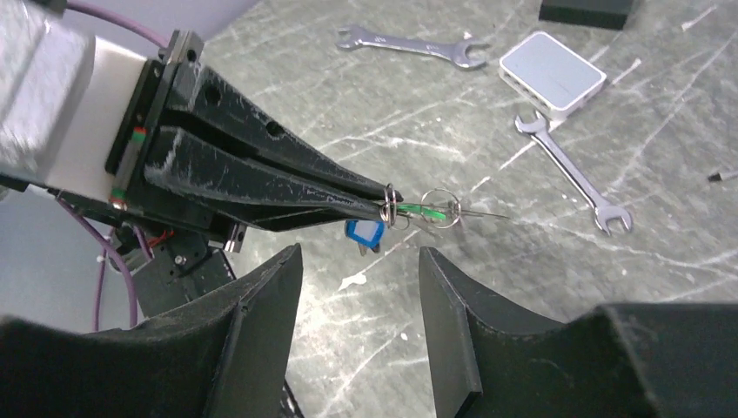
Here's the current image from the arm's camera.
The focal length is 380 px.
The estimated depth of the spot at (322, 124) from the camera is 20.5 inches.
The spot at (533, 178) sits 16.5 inches from the camera.
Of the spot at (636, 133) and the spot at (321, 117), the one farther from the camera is the spot at (321, 117).
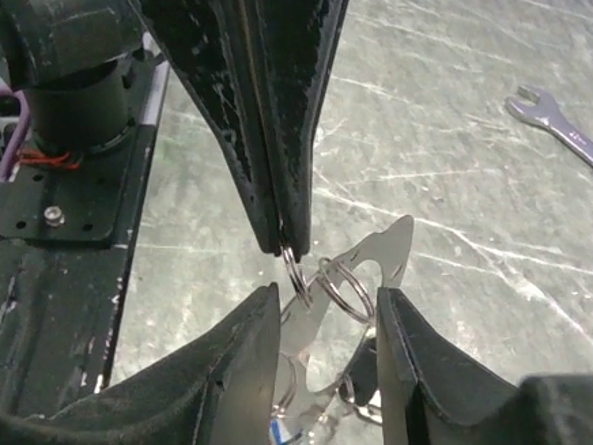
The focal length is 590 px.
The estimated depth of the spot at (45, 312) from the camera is 14.0 inches.
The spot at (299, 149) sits 5.0 inches from the camera.
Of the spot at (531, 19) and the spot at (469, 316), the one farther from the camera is the spot at (531, 19).
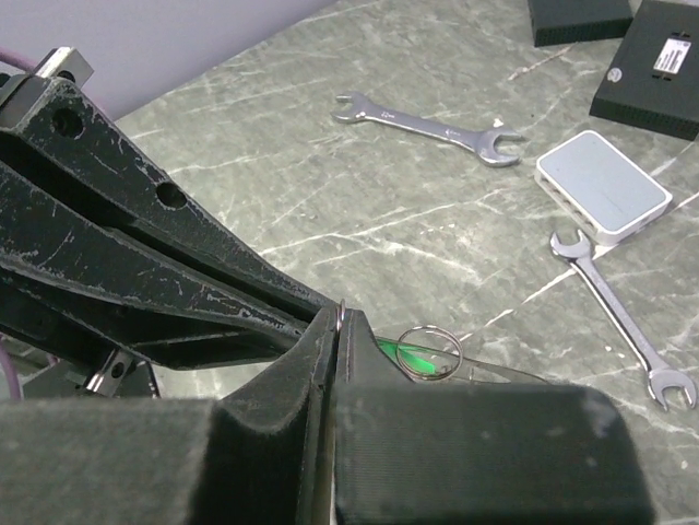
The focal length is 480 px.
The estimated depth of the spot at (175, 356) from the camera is 7.1 inches.
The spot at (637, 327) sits 14.9 inches from the camera.
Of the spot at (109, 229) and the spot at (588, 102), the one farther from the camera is the spot at (588, 102).
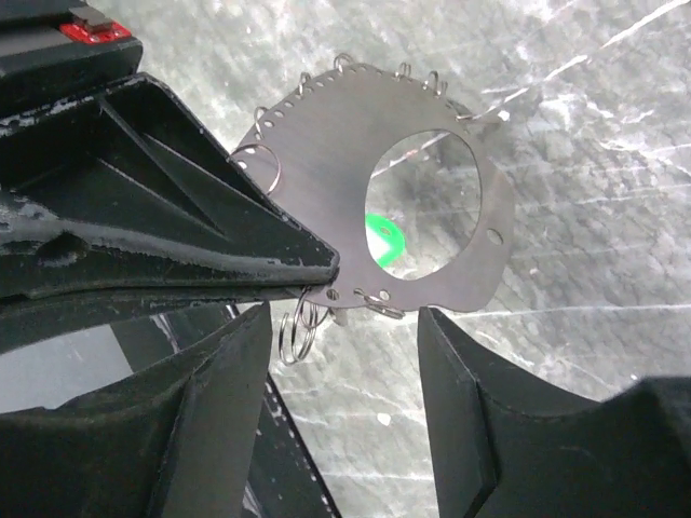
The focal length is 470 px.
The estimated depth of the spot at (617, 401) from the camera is 1.5 inches.
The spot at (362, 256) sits 6.6 inches from the camera.
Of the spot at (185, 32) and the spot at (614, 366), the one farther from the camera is the spot at (185, 32).
